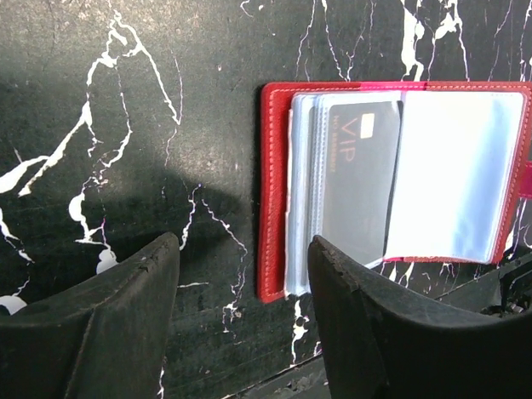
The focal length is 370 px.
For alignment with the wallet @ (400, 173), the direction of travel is right.
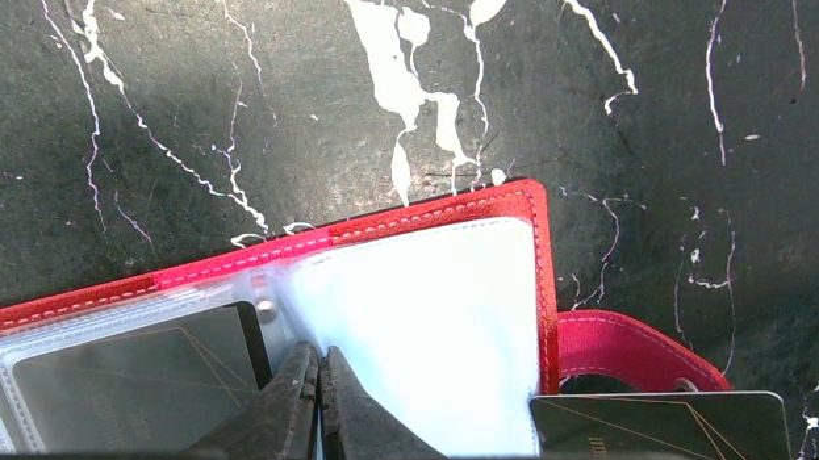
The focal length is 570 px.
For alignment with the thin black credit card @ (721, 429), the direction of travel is right.
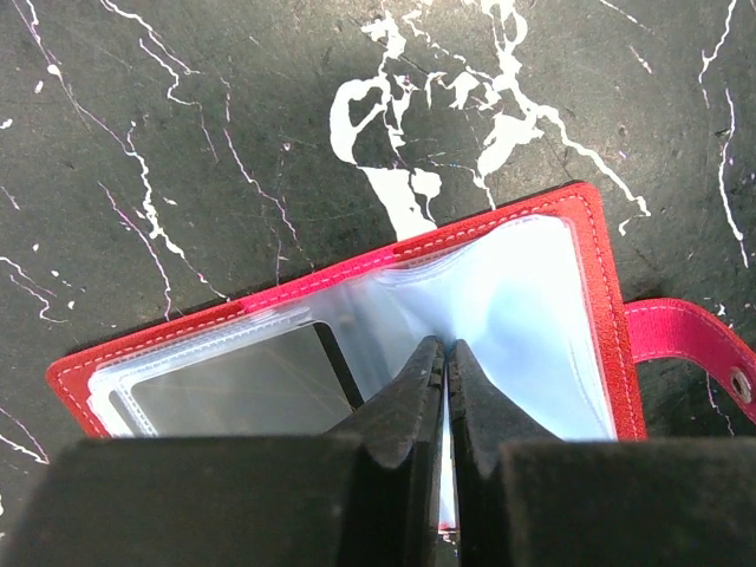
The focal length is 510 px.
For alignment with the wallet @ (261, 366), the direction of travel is left.
